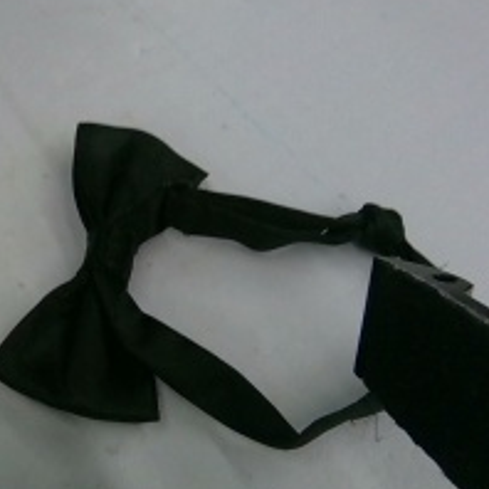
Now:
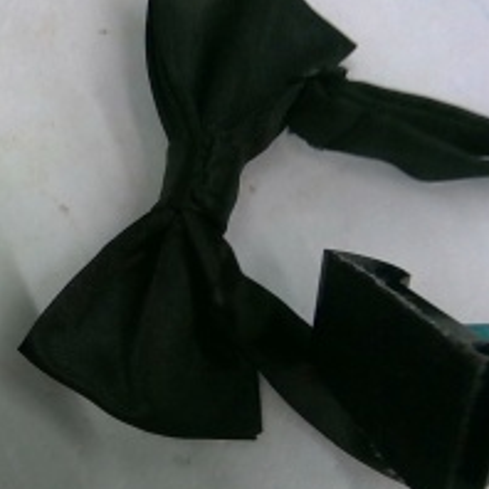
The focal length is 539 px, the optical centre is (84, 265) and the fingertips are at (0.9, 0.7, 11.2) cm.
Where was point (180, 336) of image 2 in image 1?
[97, 351]
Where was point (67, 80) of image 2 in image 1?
[22, 206]
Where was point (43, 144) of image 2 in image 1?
[7, 246]
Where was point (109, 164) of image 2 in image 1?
[53, 255]
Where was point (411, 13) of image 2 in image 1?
[243, 153]
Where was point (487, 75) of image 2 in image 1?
[296, 186]
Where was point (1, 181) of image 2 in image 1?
out of view
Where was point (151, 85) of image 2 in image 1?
[76, 202]
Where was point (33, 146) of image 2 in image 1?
[0, 248]
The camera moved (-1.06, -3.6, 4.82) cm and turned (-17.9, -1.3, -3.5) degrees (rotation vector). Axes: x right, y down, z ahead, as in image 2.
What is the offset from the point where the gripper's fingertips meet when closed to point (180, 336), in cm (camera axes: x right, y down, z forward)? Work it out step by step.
Same point in image 1: (97, 351)
Lens distortion: small
With the camera's turn undone = (97, 351) rotated by (17.9, 1.3, 3.5) degrees = (109, 182)
Parallax in y = 182 - 336 = -154 px
Pixels from centre = 182 - 265 = -83 px
Depth = (focal length · move down - pixels from centre · move ahead) / parallax = (539 · (-3.6) - (-83) · 4.82) / (-154) = (-1940.4 - (-400.06)) / (-154) = -1540.34 / (-154) = 10.0 cm
Right of the camera = (x - centre x) · depth / focal length = (180 - 84) · 10.0 / 539 = 1.8 cm
Down from the camera = (y - centre y) · depth / focal length = (336 - 265) · 10.0 / 539 = 1.3 cm
From the fingertips = (right, down, depth) - fingertips = (1.8, 1.3, 10.0) - (0.9, 0.7, 11.2) = (0.9, 0.6, -1.2) cm
Would closing now pinch that exact spot? yes
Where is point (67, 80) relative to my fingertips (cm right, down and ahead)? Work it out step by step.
Same point in image 1: (22, 206)
Lens distortion: small
With the camera's turn undone = (22, 206) rotated by (17.9, 1.3, 3.5) degrees = (39, 20)
Parallax in y = 20 - 80 = -60 px
Pixels from centre = 20 - 265 = -245 px
Depth = (focal length · move down - pixels from centre · move ahead) / parallax = (539 · (-3.6) - (-245) · 4.82) / (-60) = (-1940.4 - (-1180.9)) / (-60) = -759.5 / (-60) = 12.7 cm
Right of the camera = (x - centre x) · depth / focal length = (67 - 84) · 12.7 / 539 = -0.4 cm
Down from the camera = (y - centre y) · depth / focal length = (80 - 265) · 12.7 / 539 = -4.4 cm
From the fingertips = (right, down, depth) - fingertips = (-0.4, -4.4, 12.7) - (0.9, 0.7, 11.2) = (-1.3, -5.1, 1.5) cm
Would closing now pinch that exact spot? no
